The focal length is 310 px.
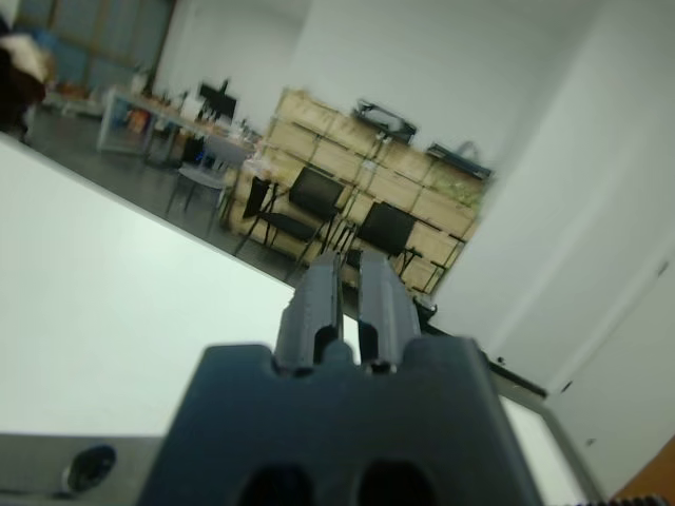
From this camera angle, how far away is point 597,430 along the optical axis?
2.18 meters

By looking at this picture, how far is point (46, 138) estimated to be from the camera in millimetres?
3018

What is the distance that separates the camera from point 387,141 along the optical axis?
3.06 meters

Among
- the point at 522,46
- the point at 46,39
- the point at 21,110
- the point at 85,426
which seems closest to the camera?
the point at 85,426

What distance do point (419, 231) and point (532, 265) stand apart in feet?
3.39

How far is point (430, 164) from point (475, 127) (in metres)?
0.64

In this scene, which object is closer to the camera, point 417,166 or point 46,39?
point 417,166

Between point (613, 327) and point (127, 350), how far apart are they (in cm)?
323.7

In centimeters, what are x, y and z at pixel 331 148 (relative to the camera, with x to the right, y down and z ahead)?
(-16.8, -123.5, 315.7)

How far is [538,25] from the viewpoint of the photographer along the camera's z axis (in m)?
2.85

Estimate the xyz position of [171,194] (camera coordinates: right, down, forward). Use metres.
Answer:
(-1.774, -0.761, 3.133)

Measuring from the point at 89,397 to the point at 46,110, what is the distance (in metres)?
5.55

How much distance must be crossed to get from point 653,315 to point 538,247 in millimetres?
899

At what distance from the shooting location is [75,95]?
426.9cm

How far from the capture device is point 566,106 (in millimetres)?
2436

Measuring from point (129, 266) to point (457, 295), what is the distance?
285.4cm

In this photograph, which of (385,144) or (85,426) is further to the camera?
(385,144)

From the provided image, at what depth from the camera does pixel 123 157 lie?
3552 millimetres

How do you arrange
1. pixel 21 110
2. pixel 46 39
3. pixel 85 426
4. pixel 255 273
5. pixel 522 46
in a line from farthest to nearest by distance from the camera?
1. pixel 46 39
2. pixel 522 46
3. pixel 21 110
4. pixel 255 273
5. pixel 85 426

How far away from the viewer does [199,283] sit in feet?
1.78

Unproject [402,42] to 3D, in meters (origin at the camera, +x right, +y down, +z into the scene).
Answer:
(0.538, -2.267, 3.100)

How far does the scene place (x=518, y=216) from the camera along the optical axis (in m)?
2.68
